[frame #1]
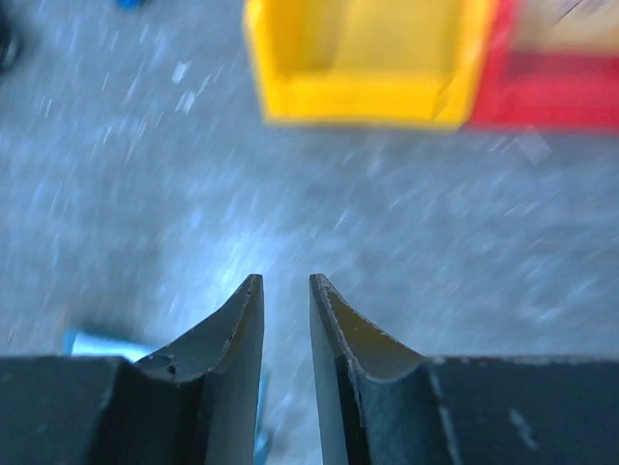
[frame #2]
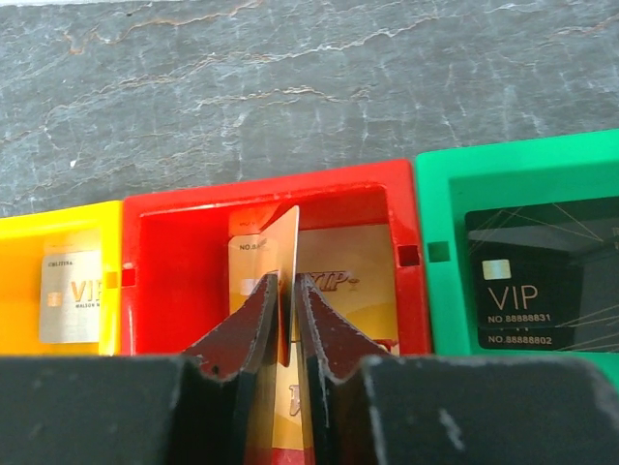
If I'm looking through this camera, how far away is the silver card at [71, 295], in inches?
It's roughly 9.6 in from the lens.
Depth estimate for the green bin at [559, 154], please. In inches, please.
Its depth is about 5.5 in.
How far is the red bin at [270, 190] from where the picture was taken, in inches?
Approximately 6.5 in.
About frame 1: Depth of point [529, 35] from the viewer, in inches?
It's roughly 10.3 in from the lens.
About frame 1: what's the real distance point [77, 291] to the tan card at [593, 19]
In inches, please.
Approximately 15.4 in.
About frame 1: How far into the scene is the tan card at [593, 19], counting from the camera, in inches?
Approximately 10.0 in.
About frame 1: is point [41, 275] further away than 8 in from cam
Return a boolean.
true
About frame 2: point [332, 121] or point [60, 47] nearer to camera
point [332, 121]
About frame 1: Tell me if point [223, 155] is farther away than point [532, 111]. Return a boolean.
true
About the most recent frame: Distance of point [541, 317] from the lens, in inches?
That's 7.3 in.
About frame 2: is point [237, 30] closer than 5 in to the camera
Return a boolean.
false
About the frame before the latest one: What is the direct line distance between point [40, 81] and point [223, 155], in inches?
Estimated: 6.9 in.
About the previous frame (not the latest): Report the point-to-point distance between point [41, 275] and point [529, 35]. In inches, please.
Around 15.2 in.
